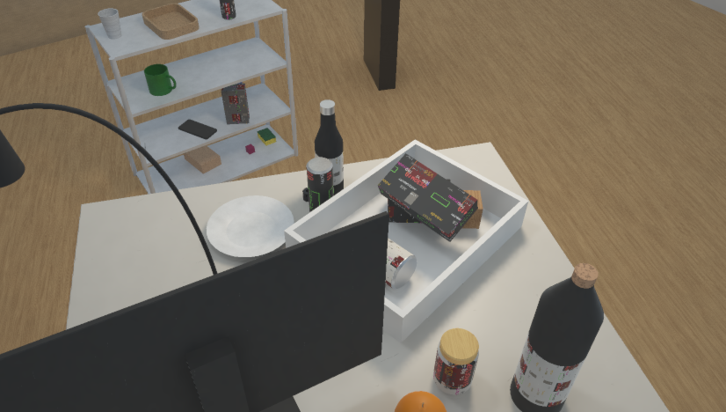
As far as I can tell, the bottle seen at x=557, y=343 is 3 feet from the camera.
Looking through the camera, the can seen at x=319, y=181 is about 4 feet away.
In this image, the depth of the jar seen at x=455, y=361 is roughly 3 feet.
Of pixel x=214, y=241 and pixel x=585, y=379, the one with the larger depth is pixel x=214, y=241.
